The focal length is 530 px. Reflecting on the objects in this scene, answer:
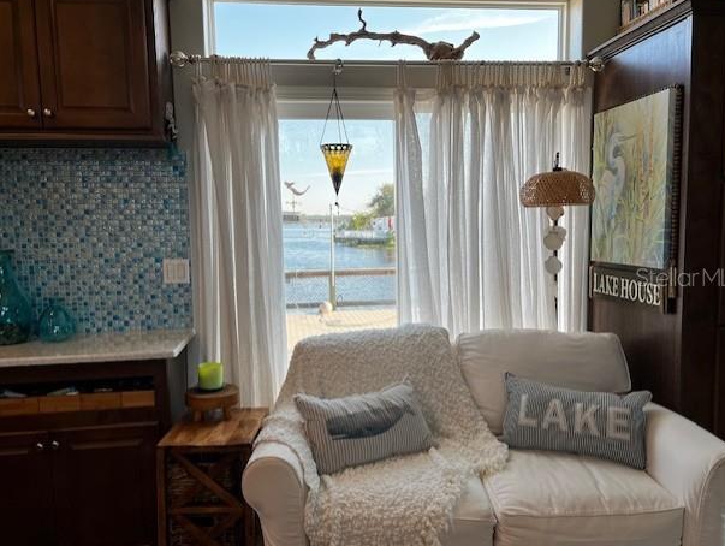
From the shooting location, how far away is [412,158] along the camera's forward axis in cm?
255

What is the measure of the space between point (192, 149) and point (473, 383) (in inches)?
66.5

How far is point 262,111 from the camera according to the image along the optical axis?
8.06 feet

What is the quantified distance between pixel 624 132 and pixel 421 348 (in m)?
1.36

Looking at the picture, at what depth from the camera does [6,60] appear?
209cm

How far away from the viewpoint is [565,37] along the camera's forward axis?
2.82 m

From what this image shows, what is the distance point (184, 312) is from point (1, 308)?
29.4 inches

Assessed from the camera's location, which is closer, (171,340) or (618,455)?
(618,455)

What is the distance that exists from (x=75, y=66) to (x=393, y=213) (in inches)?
60.5

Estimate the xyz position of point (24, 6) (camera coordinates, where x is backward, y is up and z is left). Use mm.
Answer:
(-2075, 1040, 1319)

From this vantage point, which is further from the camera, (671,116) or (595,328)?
(595,328)

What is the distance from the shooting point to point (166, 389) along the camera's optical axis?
214cm

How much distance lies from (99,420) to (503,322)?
73.4 inches

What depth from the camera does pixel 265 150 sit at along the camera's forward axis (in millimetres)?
2477

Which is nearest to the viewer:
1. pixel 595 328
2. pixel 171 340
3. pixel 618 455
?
pixel 618 455

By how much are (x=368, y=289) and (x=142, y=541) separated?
1.52m

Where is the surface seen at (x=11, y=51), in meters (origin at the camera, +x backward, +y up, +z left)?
(-2.09, 0.87, 1.38)

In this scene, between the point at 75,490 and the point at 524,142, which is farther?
the point at 524,142

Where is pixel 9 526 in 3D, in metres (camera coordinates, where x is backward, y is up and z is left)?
(-2.09, -1.00, 1.40)

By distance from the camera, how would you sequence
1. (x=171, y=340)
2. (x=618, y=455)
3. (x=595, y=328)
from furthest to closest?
1. (x=595, y=328)
2. (x=171, y=340)
3. (x=618, y=455)

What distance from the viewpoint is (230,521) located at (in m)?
2.01

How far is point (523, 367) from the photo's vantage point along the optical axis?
7.54 ft

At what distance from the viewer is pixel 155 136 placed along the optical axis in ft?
7.26
